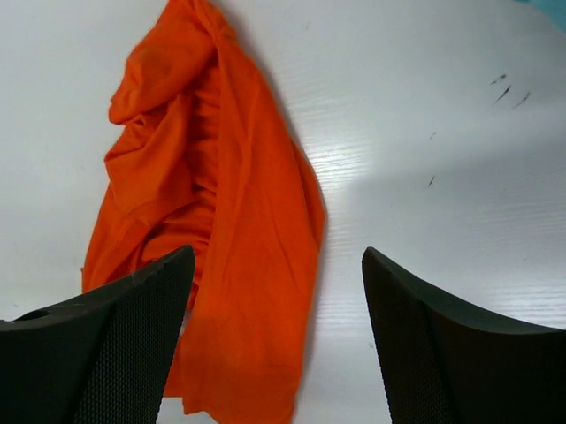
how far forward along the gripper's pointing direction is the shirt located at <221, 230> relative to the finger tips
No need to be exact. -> around 12 cm
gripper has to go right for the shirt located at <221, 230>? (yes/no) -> no
